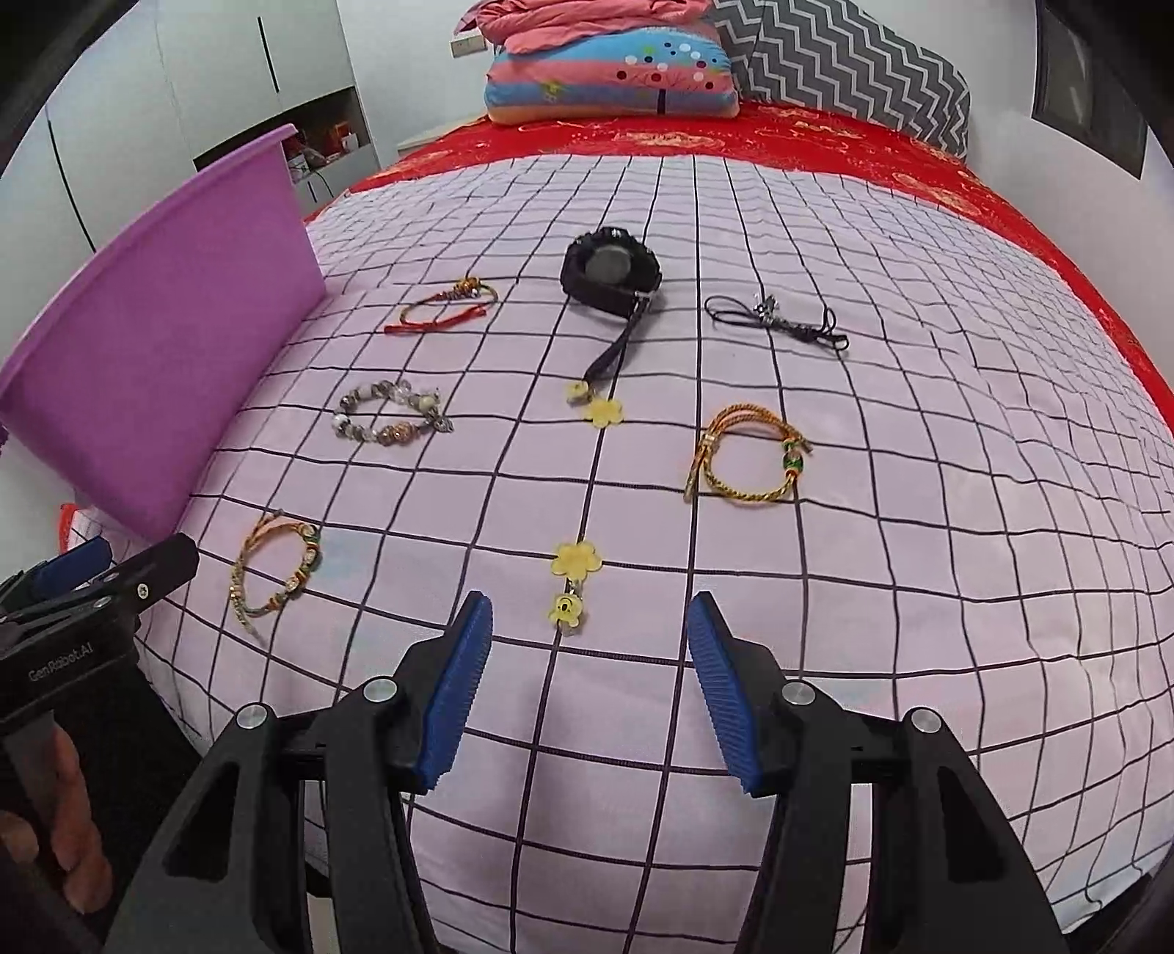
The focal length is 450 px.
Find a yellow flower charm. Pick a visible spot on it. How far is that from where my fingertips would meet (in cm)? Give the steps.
Where the fingertips would meet: pixel (593, 625), depth ≈ 12.9 cm
Yellow flower charm: pixel (577, 561), depth ≈ 18.4 cm
Forward = object depth - fingertip depth = 18.4 - 12.9 = 5.5 cm
Right of the fingertips ≈ -0.6 cm
Down from the fingertips ≈ -1.2 cm
Distance = sqrt(forward^2 + right^2 + down^2) = sqrt(5.5^2 + (-0.6)^2 + (-1.2)^2) = 5.7 cm
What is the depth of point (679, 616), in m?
0.167
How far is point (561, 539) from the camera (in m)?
0.191
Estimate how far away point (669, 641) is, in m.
0.162
